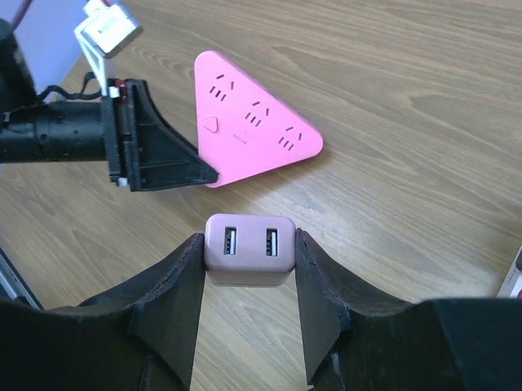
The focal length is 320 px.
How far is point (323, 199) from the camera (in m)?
0.34
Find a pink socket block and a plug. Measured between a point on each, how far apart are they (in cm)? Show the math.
Pink socket block: at (250, 134), depth ~ 32.9 cm
Plug: at (249, 248), depth ~ 13.5 cm
Offset in the image plane ~ 8.6 cm
Depth offset = 32.9 - 13.5 = 19.4 cm
Total distance = sqrt(offset in the image plane**2 + depth offset**2) = sqrt(8.6**2 + 19.4**2) = 21.2 cm
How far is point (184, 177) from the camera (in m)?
0.33
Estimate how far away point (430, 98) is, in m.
0.33
